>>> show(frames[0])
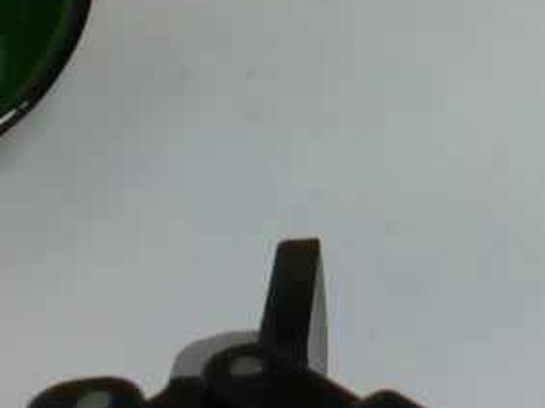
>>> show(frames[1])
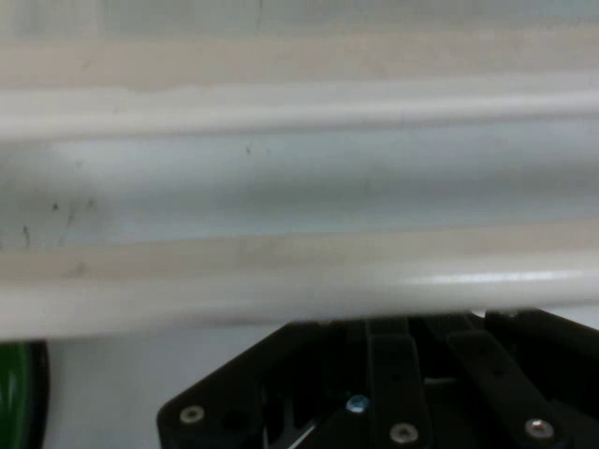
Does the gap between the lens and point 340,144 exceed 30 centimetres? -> no
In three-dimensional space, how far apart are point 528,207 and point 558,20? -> 10.7 centimetres
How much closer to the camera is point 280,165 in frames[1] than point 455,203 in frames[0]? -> 15.7 centimetres
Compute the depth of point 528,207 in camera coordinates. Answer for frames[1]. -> 23.9 centimetres
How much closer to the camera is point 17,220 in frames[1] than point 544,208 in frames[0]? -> 16.5 centimetres
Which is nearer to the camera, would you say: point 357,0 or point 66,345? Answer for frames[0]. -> point 66,345
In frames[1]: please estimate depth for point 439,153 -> 24.8 centimetres
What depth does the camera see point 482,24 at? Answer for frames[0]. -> 43.3 centimetres
